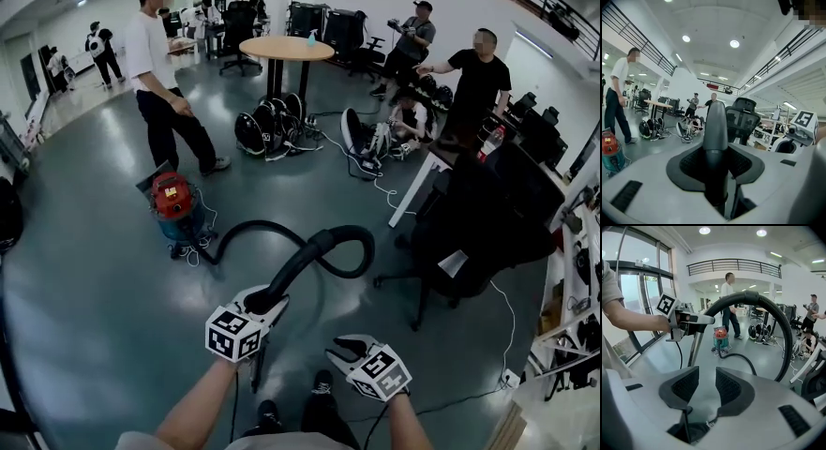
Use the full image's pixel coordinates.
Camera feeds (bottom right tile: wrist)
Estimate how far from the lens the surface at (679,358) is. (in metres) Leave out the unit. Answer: 1.26
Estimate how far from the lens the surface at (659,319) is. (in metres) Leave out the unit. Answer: 0.18
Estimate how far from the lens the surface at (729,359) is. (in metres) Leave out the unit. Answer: 1.23
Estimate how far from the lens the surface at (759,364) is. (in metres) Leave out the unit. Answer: 1.06
